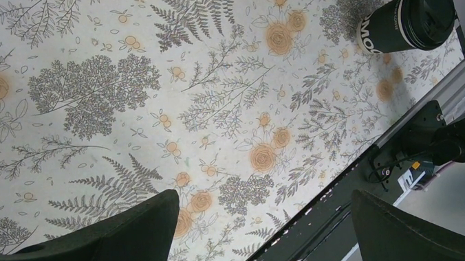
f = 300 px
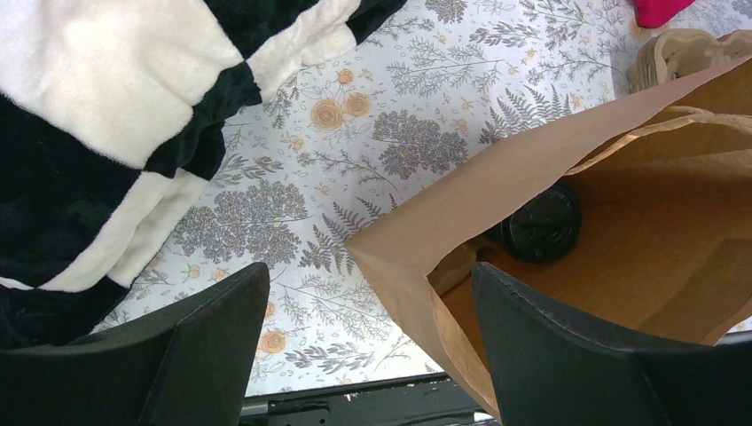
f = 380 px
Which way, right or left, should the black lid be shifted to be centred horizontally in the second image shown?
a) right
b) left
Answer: b
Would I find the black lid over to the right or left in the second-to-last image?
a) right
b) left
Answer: a
